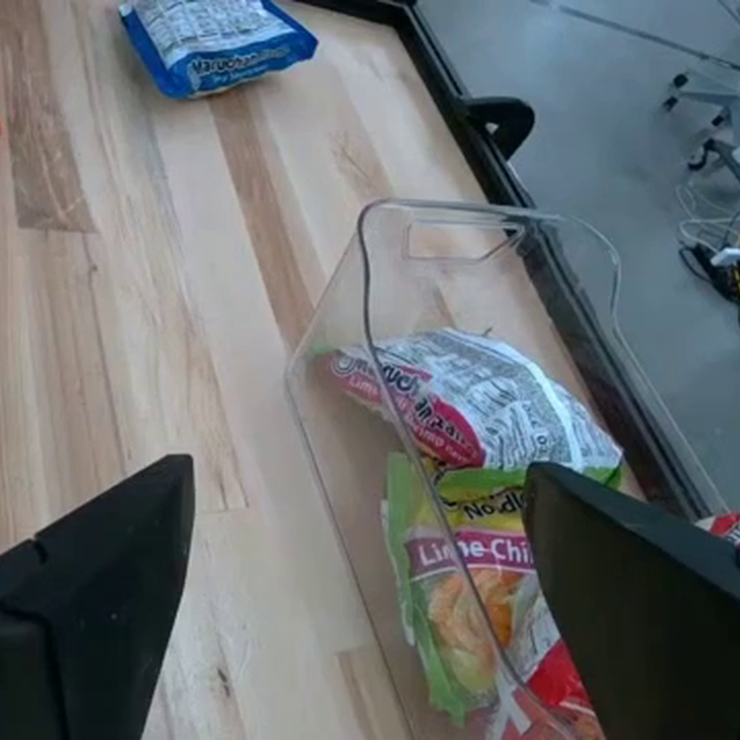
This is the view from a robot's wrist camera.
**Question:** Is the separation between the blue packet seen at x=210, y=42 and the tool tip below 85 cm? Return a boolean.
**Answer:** True

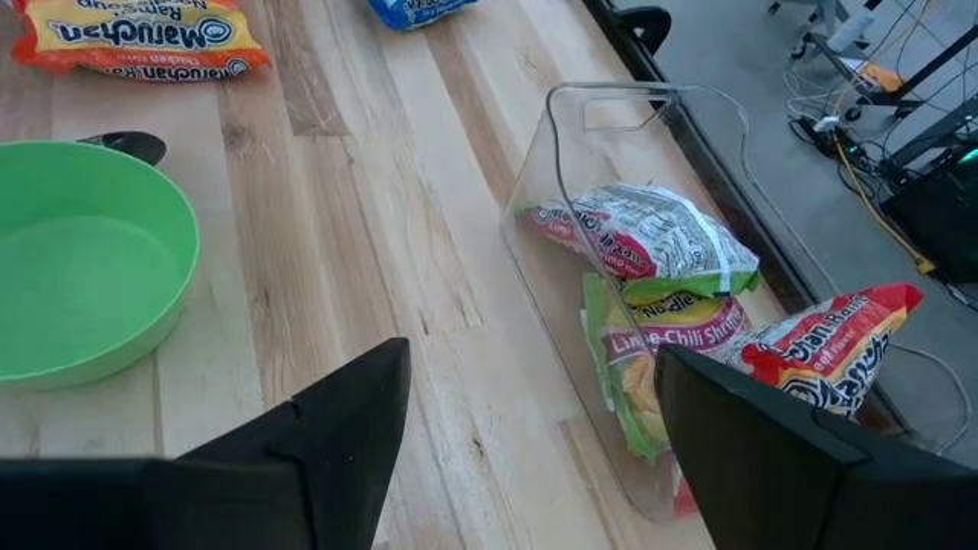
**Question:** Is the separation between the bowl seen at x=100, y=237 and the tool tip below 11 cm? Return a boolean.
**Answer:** False

